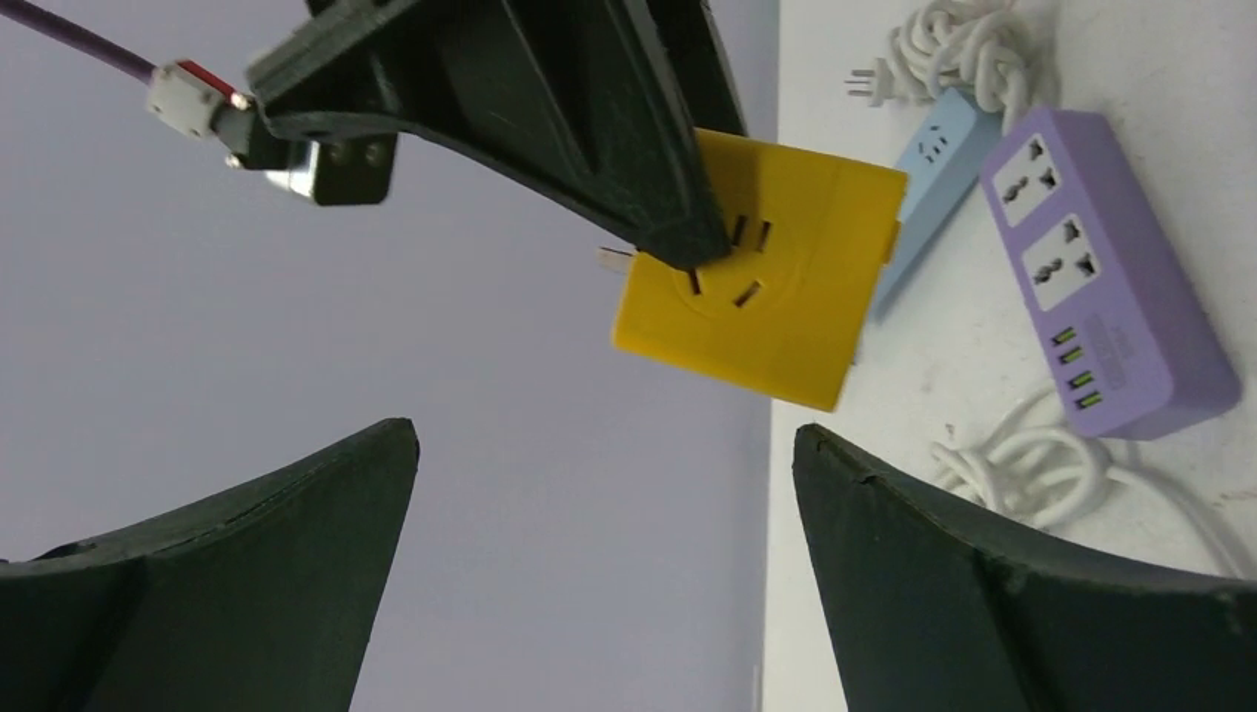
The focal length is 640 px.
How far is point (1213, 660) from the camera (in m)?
0.046
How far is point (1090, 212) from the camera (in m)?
0.275
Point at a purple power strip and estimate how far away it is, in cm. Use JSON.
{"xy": [1133, 349], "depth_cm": 25.2}
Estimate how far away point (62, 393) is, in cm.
59.2
